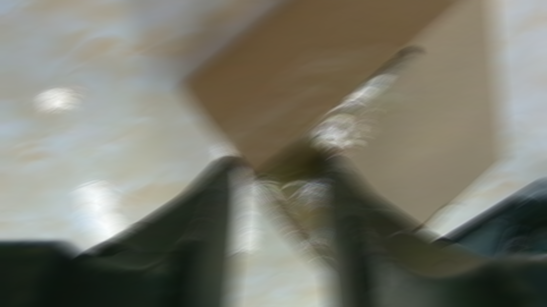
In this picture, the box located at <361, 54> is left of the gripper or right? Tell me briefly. Right, judging by the image.
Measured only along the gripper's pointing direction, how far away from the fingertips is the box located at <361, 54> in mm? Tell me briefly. That'd be 26 mm.
